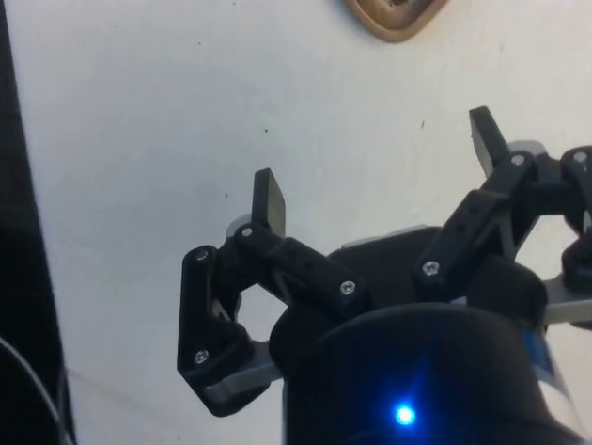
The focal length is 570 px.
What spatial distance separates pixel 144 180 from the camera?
46.5 centimetres

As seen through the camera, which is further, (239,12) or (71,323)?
(71,323)

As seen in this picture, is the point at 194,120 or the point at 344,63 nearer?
the point at 344,63

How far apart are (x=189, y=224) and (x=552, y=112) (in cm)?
29.3

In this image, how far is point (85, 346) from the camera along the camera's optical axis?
584 mm

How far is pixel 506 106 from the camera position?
1.323 feet

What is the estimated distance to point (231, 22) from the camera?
15.30 inches

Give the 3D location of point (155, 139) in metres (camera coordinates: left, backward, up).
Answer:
(0.108, -0.444, 0.064)

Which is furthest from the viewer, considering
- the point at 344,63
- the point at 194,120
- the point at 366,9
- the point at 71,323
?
the point at 71,323

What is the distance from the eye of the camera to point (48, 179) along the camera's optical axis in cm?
47.3

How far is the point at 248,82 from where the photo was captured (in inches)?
16.17

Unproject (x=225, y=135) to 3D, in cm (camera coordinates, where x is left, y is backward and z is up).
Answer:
(5.3, -43.6, 6.6)

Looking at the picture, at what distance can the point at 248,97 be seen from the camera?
0.417m

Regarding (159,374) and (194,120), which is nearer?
(194,120)

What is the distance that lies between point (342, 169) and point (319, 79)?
74 millimetres

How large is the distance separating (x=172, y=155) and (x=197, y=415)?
321 millimetres

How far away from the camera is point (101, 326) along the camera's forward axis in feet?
1.854

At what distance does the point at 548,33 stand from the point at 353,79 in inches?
5.04

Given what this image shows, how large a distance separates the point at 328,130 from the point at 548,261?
8.44 inches

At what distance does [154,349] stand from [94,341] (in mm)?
61

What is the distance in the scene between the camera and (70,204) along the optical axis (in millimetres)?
486

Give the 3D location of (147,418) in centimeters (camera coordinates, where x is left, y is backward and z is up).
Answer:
(16.7, -64.1, -21.9)

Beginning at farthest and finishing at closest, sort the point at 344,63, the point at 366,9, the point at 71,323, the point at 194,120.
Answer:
1. the point at 71,323
2. the point at 194,120
3. the point at 344,63
4. the point at 366,9
